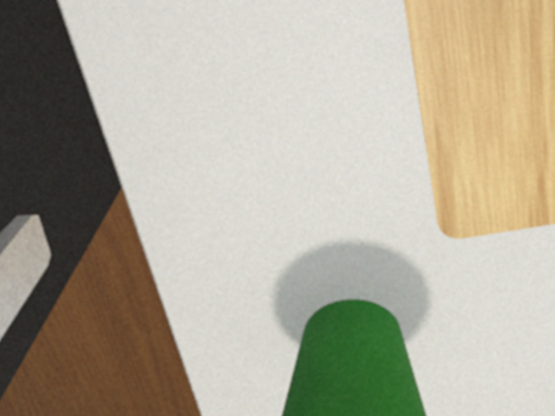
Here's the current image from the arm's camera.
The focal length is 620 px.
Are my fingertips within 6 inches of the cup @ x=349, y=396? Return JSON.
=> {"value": false}
